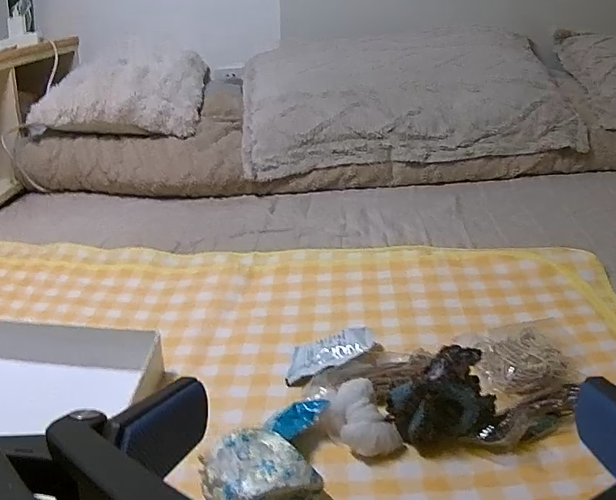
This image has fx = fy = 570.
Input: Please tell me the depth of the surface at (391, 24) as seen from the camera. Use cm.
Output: 134.0
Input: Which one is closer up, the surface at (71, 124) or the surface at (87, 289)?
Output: surface at (87, 289)
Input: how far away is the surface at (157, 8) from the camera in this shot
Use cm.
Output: 135.2
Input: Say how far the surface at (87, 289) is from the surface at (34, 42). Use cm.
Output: 79.9
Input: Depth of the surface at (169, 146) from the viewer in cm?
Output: 112.8
